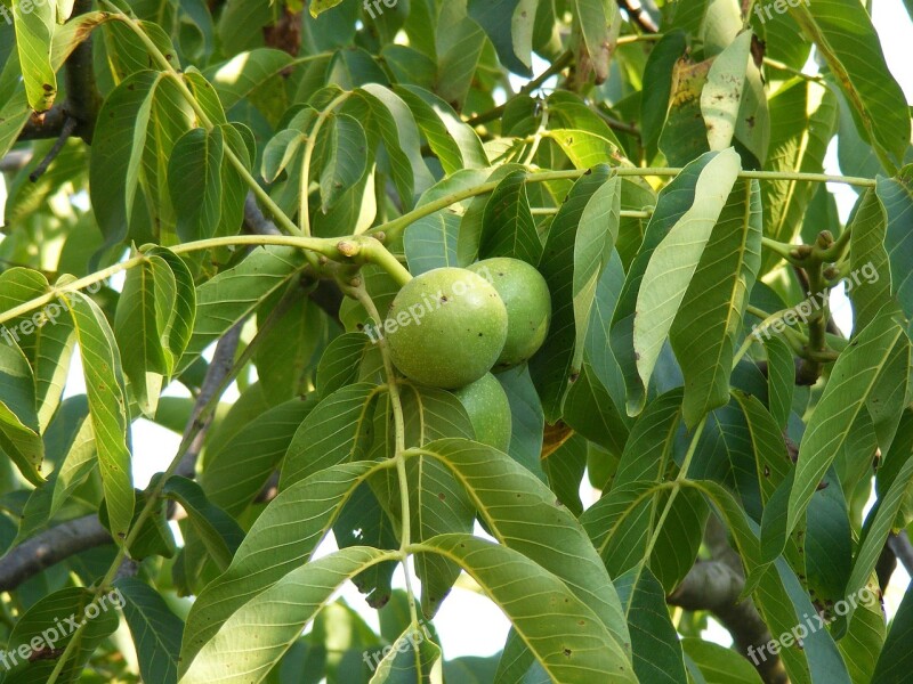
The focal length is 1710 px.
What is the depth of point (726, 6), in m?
0.827
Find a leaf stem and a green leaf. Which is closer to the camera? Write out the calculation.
Leaf stem: at (578, 173), depth ≈ 69.0 cm
Green leaf: at (635, 277), depth ≈ 61.2 cm
Comparison: 61.2 < 69.0
Closer to the camera: green leaf
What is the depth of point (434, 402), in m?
0.650
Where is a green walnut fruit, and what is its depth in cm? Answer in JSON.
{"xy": [446, 327], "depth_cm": 62.5}
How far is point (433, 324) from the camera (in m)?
0.628
